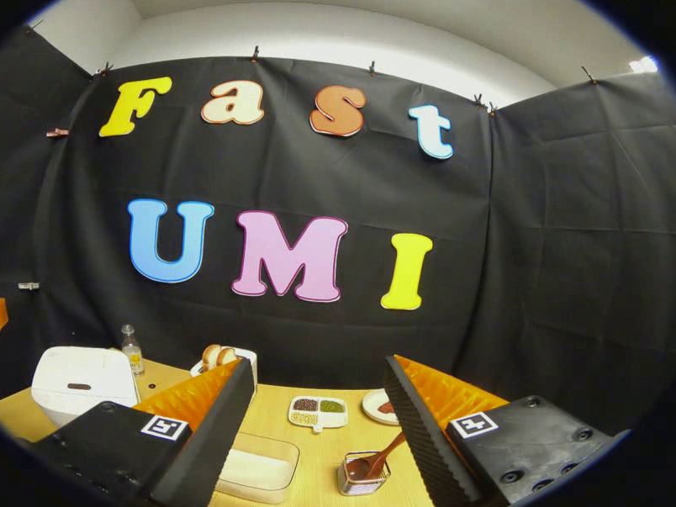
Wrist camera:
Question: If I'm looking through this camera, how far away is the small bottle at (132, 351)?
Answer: 563 millimeters.

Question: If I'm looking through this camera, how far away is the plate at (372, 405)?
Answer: 647 millimeters.

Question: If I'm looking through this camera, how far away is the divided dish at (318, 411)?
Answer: 607 millimeters.

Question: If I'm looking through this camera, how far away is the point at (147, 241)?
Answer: 751 millimeters.

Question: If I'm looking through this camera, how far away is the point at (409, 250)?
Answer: 919 millimeters.

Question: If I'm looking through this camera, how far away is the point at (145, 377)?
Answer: 593 millimeters.

